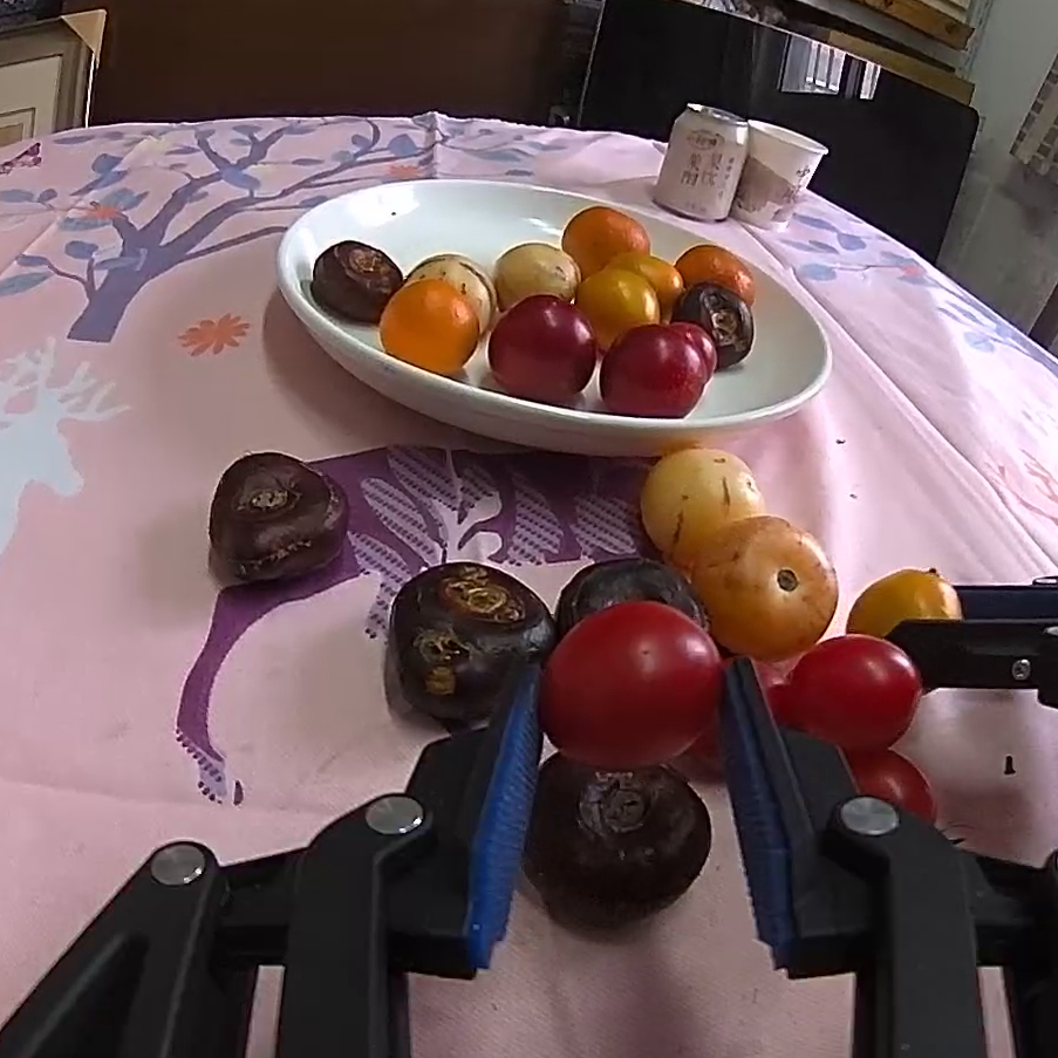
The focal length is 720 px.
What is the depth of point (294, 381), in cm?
25.7
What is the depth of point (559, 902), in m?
0.140
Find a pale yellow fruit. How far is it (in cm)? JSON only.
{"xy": [700, 490], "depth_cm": 22.4}
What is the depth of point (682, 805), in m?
0.147
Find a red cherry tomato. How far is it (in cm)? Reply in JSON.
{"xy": [635, 681], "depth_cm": 11.3}
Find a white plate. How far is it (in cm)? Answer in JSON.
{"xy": [414, 220], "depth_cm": 36.5}
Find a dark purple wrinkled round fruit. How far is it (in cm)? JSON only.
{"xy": [277, 517], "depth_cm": 18.0}
